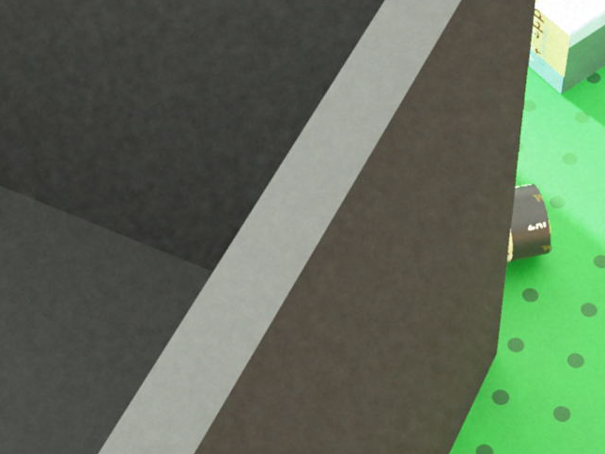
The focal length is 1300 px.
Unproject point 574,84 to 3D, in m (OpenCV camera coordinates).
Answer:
(0.108, -0.057, 0.513)

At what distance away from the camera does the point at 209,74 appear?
37.4cm

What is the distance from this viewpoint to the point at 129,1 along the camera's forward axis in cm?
36.4

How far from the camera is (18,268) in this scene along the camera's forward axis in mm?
481

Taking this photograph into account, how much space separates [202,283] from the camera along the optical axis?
1.548 ft

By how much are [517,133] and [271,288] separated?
0.15 meters

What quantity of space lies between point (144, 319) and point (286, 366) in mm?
246

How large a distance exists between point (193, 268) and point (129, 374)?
47 millimetres

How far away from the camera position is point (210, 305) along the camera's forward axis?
0.21 metres

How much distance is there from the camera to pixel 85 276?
0.48 meters

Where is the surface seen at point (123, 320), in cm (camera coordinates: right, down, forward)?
(-6.4, 3.3, 46.5)

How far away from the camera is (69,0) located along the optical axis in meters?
0.38

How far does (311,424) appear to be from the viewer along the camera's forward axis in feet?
0.83

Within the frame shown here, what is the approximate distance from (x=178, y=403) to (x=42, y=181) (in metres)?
0.29

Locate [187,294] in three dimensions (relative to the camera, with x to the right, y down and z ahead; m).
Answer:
(-0.041, 0.024, 0.470)

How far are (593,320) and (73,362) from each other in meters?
0.18

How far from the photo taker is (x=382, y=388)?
0.30 m
